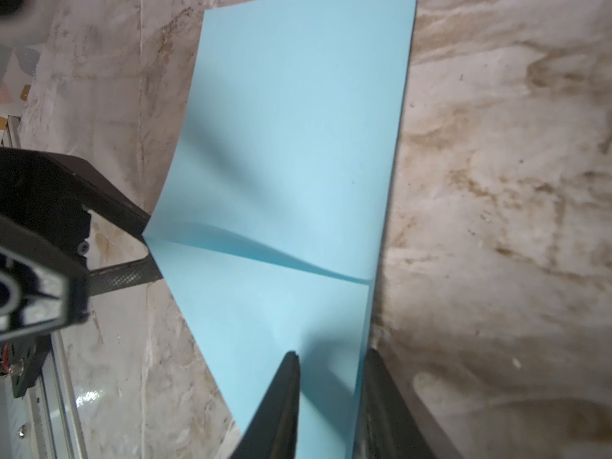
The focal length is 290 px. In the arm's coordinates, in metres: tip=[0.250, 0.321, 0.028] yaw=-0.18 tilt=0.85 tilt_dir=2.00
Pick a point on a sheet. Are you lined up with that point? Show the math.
Sheet: pixel (291, 128)
Going straight down, the gripper lands at: (332, 364)
Error right in the picture ~ -0.018 m
Error up in the picture ~ 0.083 m
Picture right, in the arm's axes = (cos(yaw), sin(yaw)) = (cos(-0.18), sin(-0.18)) = (0.984, -0.179)
Picture up, in the arm's axes = (-sin(yaw), cos(yaw)) = (0.179, 0.984)
Move = error right * picture right + error up * picture up = -0.018 * (0.984, -0.179) + 0.083 * (0.179, 0.984) = (-0.003, 0.085) m
New position = tip + move = (0.250, 0.321) + (-0.003, 0.085) = (0.247, 0.406) m
Length of the move = sqrt((-0.003)**2 + 0.085**2) = 0.085 m
Lined up (within 0.02 m)? 0.085 >= 0.02, so no
